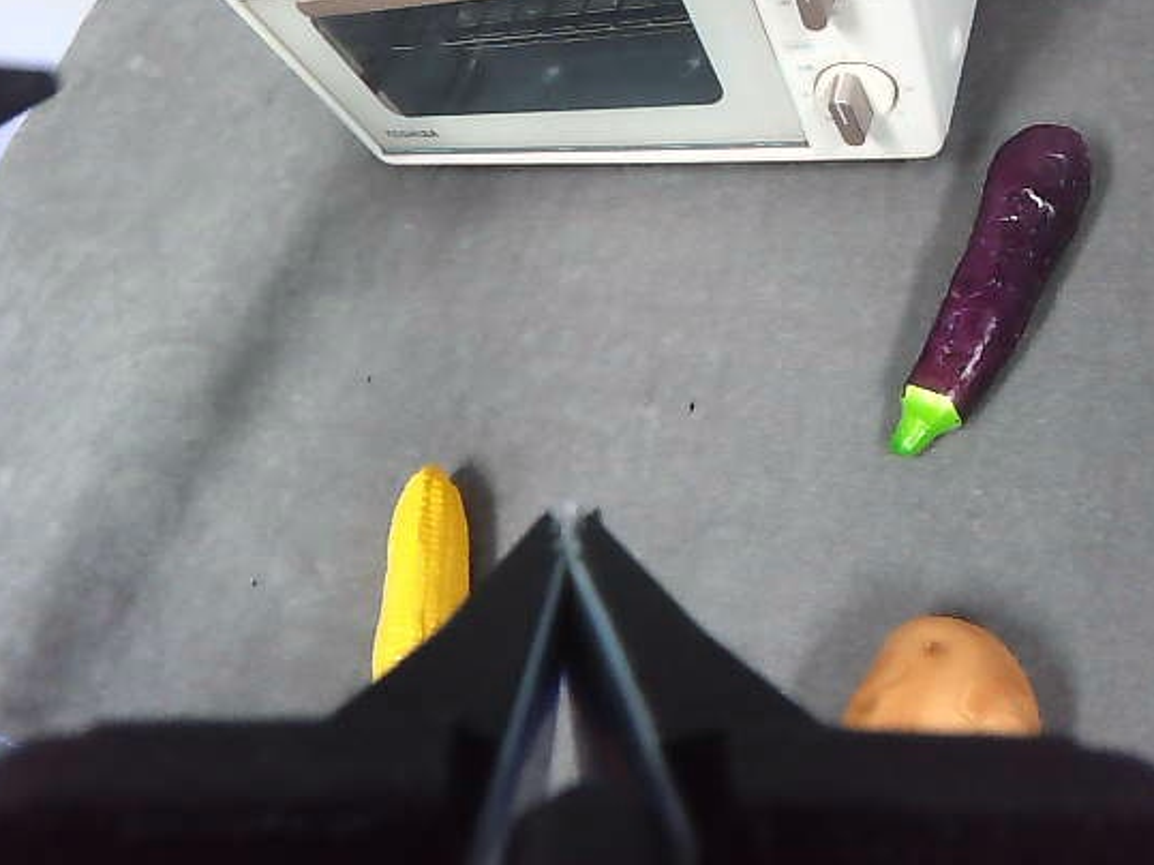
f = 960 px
Planning a pinch grasp on the eggplant @ (1037, 189): how wide is it? Roughly is fine.
About 37 millimetres.
Please tell me how long the eggplant @ (1037, 189) is. Roughly is fine.
About 152 millimetres.
